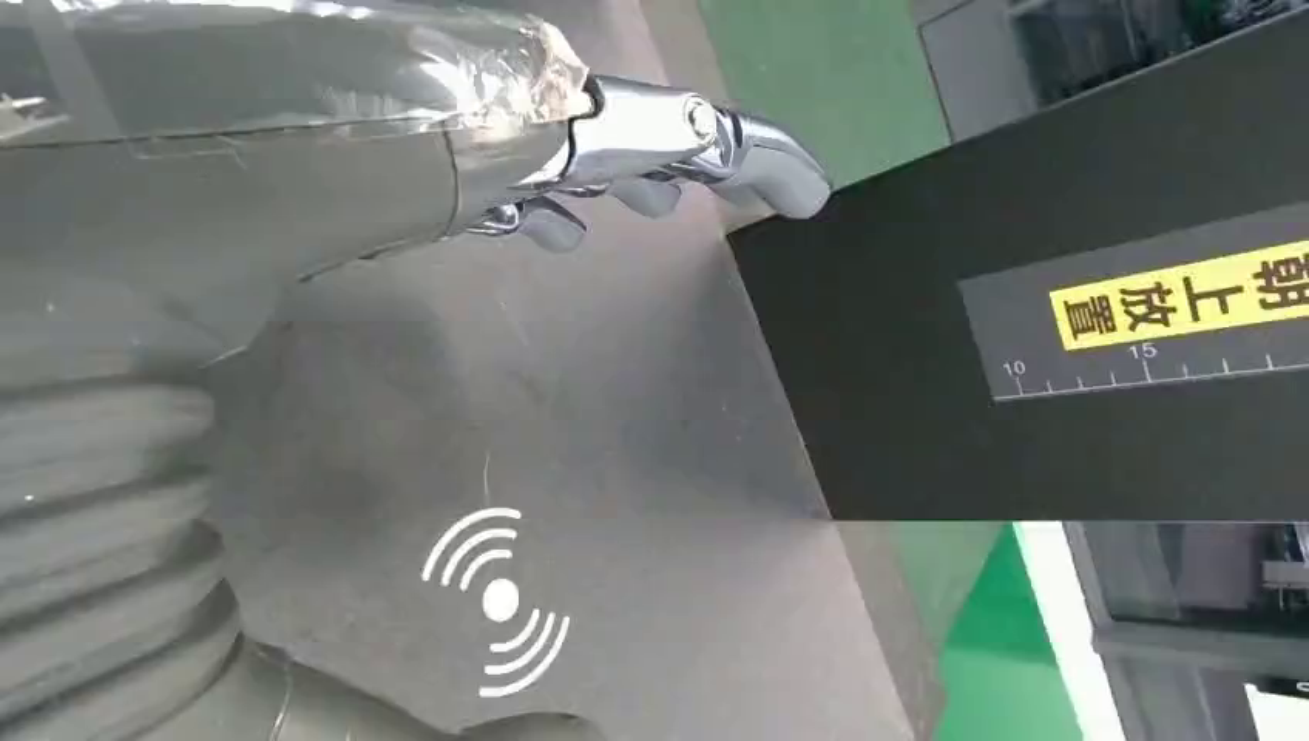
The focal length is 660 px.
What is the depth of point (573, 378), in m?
0.21
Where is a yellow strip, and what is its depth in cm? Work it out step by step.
Pixel: (1243, 289)
Edge pixels: (1178, 267), (1190, 332)
Apparent size = sqrt((1190 - 1178)**2 + (332 - 267)**2) = 66 px
Physical size ~ 1.9 cm
Distance from the camera = focal length * physical size / apparent size = 660 * 1.9 / 66 = 19.0 cm
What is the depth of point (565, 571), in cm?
19.7
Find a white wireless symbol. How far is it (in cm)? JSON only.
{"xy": [502, 590], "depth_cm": 18.1}
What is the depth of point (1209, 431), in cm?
18.9
